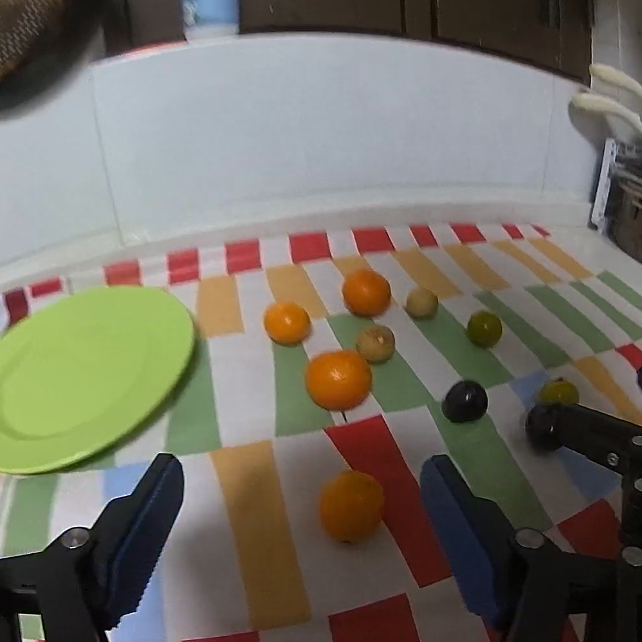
The orange fruit @ (x=336, y=379) or the dark round fruit @ (x=465, y=403), which one is longer in real life? The orange fruit.
Keeping the orange fruit @ (x=336, y=379) where it is, which way must the dark round fruit @ (x=465, y=403) be moved to reach it, right or left? Left.
In the picture, would the orange fruit @ (x=336, y=379) be moved right or left to get to the green plate @ (x=89, y=365)? Left.
